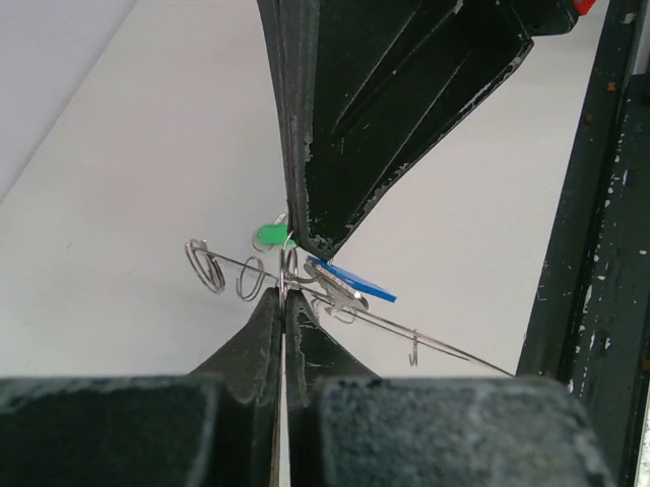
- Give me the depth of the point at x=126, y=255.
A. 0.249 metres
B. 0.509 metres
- B
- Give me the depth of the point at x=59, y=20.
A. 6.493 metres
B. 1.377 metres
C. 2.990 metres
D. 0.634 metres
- D
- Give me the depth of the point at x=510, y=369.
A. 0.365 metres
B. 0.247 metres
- A
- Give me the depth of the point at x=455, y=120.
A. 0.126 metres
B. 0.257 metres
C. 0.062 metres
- A
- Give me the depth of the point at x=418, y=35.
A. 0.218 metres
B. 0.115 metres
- B
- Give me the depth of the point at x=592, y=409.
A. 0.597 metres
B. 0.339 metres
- B
